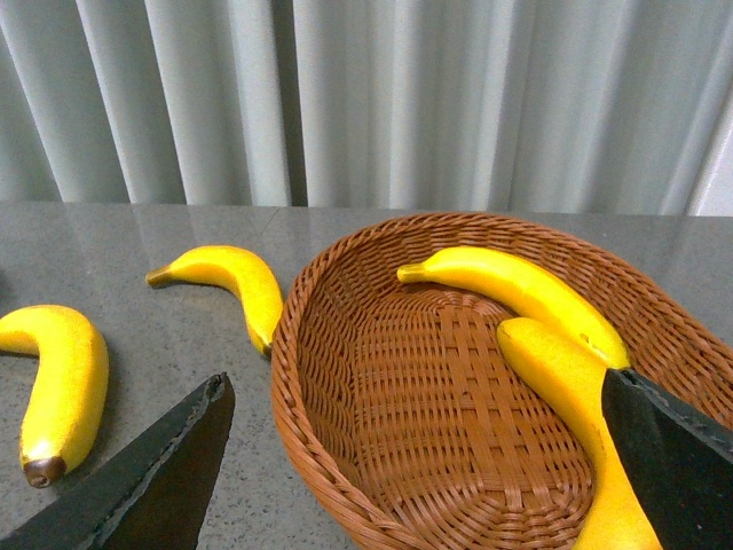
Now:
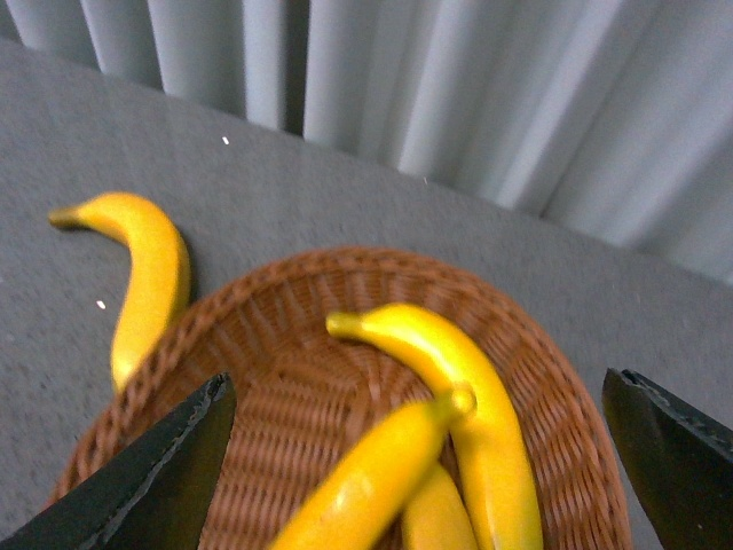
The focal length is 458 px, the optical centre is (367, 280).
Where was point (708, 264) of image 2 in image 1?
[642, 208]
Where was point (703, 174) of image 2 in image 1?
[607, 142]
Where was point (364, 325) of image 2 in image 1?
[426, 267]
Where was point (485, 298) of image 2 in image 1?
[503, 225]
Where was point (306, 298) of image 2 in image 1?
[376, 260]
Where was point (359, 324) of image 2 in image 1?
[422, 267]
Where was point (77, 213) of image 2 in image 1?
[169, 269]
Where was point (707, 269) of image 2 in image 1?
[643, 213]
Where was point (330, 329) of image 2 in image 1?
[401, 277]
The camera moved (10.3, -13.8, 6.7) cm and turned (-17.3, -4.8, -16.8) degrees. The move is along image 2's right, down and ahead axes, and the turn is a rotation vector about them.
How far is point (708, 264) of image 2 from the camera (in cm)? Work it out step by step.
Match in image 1: (642, 208)
Lens distortion: small
Corrected for the turn = (642, 208) rotated by (17.3, 4.8, 16.8) degrees = (752, 152)
Disparity in y = 152 - 264 = -112 px
Pixels from centre = 152 - 280 = -128 px
Depth = (focal length · move down - pixels from centre · move ahead) / disparity = (458 · (-13.8) - (-128) · 6.7) / (-112) = (-6320.4 - (-857.6)) / (-112) = -5462.8 / (-112) = 48.8 cm
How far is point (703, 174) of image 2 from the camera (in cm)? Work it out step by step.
Match in image 1: (607, 142)
Lens distortion: small
Corrected for the turn = (607, 142) rotated by (17.3, 4.8, 16.8) degrees = (752, 62)
Disparity in y = 62 - 174 = -112 px
Pixels from centre = 62 - 280 = -218 px
Depth = (focal length · move down - pixels from centre · move ahead) / disparity = (458 · (-13.8) - (-218) · 6.7) / (-112) = (-6320.4 - (-1460.6)) / (-112) = -4859.8 / (-112) = 43.4 cm
